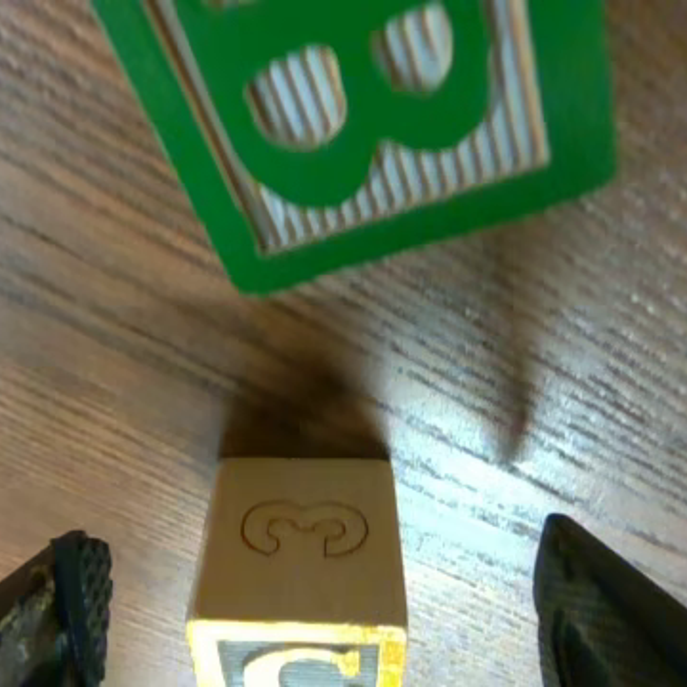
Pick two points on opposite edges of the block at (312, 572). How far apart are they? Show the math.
Actual size ≈ 2.7 cm
Edge pixels: (199, 572), (401, 572)
Apparent size = 401 - 199 = 202 px
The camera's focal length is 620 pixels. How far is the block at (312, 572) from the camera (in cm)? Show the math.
Distance from the camera = focal length · actual size / apparent size = 620 · 2.7 / 202 = 8.3 cm
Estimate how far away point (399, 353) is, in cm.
9.0
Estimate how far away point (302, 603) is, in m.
0.08
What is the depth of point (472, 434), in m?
0.10
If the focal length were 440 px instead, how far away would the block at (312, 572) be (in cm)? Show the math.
Distance from the camera = focal length · actual size / apparent size = 440 · 2.7 / 202 = 5.9 cm
